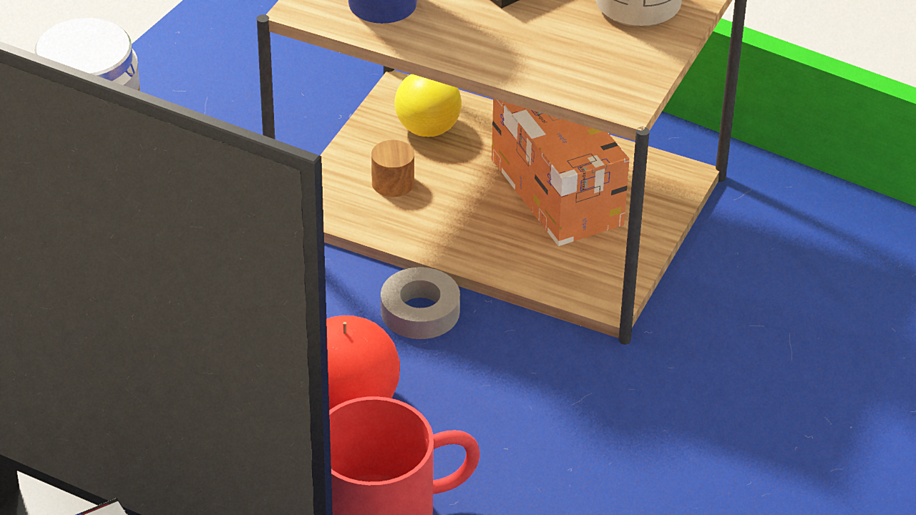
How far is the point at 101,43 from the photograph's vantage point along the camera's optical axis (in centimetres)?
198.1

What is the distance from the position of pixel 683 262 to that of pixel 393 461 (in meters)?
0.34

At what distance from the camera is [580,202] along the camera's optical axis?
6.301 feet

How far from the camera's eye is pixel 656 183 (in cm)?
200.2

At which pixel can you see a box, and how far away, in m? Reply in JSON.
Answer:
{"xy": [561, 171], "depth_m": 1.900}

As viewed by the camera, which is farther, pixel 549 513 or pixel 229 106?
pixel 229 106

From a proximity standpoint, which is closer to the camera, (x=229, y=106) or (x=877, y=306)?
(x=877, y=306)

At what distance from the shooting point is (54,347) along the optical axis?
155.1cm

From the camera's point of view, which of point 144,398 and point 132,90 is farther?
point 144,398

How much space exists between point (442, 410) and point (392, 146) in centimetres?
26.7

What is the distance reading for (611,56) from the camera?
5.908 ft

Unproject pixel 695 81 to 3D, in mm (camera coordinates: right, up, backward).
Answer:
(203, 150, -2051)

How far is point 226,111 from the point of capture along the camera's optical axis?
2082 millimetres

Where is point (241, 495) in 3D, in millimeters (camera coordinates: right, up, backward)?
(-140, -154, -1552)

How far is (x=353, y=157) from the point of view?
2021mm

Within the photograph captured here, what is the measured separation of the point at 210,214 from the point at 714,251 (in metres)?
0.67

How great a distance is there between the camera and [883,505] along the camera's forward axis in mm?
1756

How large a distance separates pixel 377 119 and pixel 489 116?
0.317 feet
